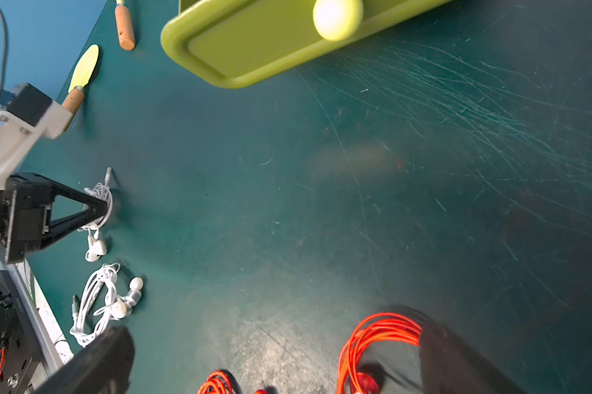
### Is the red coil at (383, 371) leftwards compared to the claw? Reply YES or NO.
NO

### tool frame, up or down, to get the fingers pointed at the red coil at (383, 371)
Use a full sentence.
In gripper coordinates, pointing straight at the red coil at (383, 371) requires the gripper to move down.

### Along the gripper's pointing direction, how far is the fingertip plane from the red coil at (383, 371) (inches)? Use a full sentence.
Moving straight along its axis, the tool tip reaches the level of the red coil at (383, 371) after 2.0 inches.

